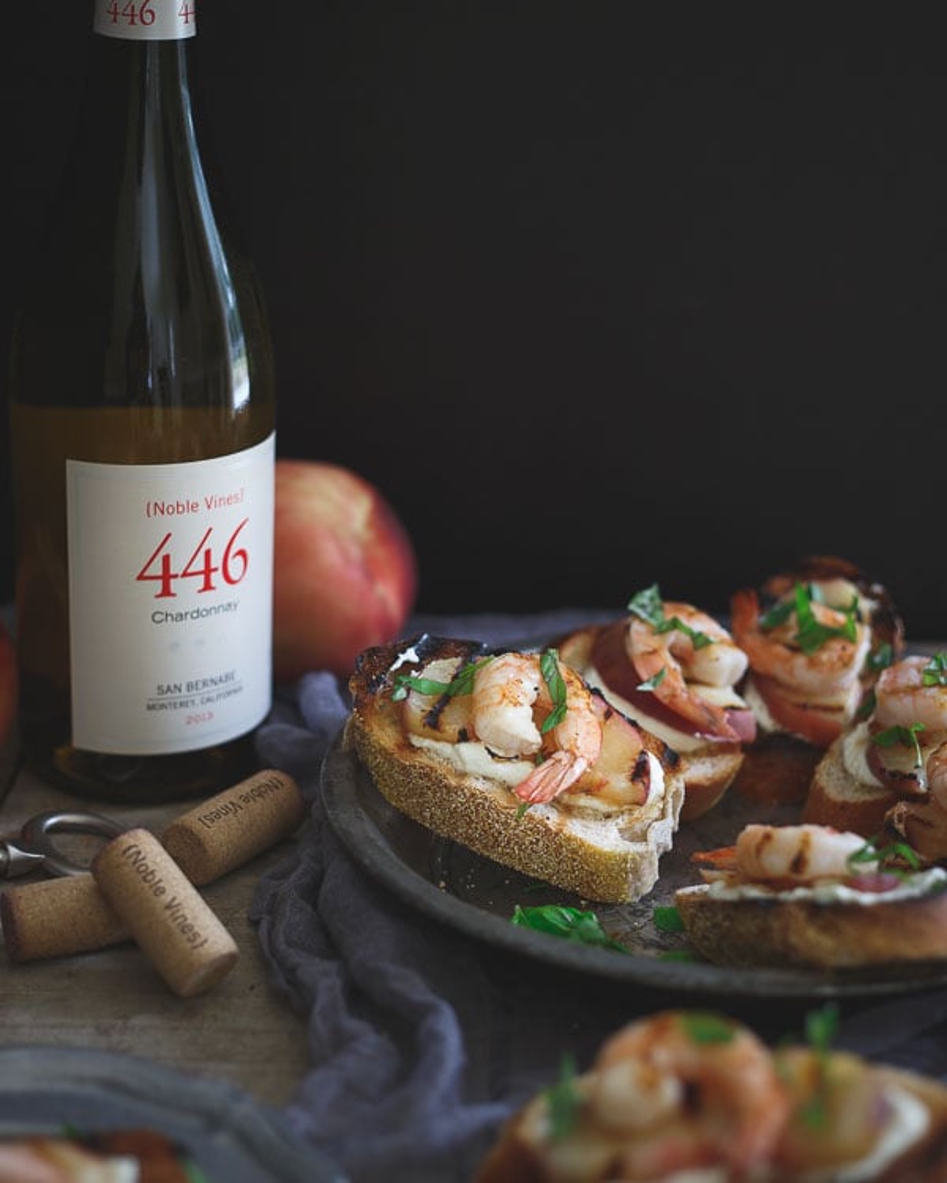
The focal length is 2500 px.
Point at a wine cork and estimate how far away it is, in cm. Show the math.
Position in the image: (164, 912)
Opposite edges: (112, 839), (215, 985)
Apparent size = sqrt((215 - 112)^2 + (985 - 839)^2) = 179 px
True size: about 4.4 cm
Depth = focal length * true size / apparent size = 2500 * 4.4 / 179 = 61.5 cm
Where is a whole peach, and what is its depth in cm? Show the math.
Position in the image: (335, 568)
Opposite edges: (335, 672), (336, 464)
Apparent size = sqrt((336 - 335)^2 + (672 - 464)^2) = 208 px
True size: about 6.6 cm
Depth = focal length * true size / apparent size = 2500 * 6.6 / 208 = 79.3 cm
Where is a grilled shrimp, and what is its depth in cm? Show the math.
Position in the image: (785, 855)
Opposite edges: (695, 860), (865, 847)
Apparent size = sqrt((865 - 695)^2 + (860 - 847)^2) = 170 px
True size: about 4.0 cm
Depth = focal length * true size / apparent size = 2500 * 4.0 / 170 = 58.8 cm
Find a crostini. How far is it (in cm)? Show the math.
Position in the image: (515, 762)
Opposite edges: (354, 674), (670, 847)
Apparent size = sqrt((670 - 354)^2 + (847 - 674)^2) = 360 px
True size: about 9.4 cm
Depth = focal length * true size / apparent size = 2500 * 9.4 / 360 = 65.3 cm
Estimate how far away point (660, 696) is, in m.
0.698
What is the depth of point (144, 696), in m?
0.696
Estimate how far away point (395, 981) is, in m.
0.608
